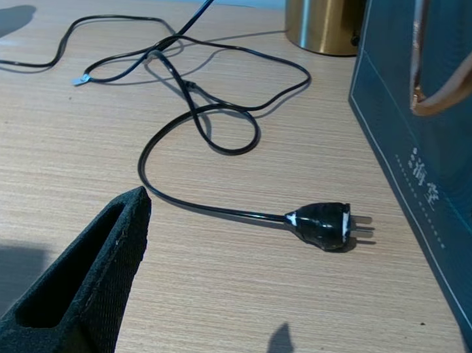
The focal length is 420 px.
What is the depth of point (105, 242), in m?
0.09
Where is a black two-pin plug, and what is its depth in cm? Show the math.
Location: (321, 223)
Endpoints: (327, 202), (327, 250)
Span in pixels = 250 - 202 = 48 px
Actual span: about 3.3 cm
Depth = focal length * actual span / span in pixels = 420 * 3.3 / 48 = 28.9 cm
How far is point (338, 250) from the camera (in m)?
0.30
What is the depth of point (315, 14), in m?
0.47
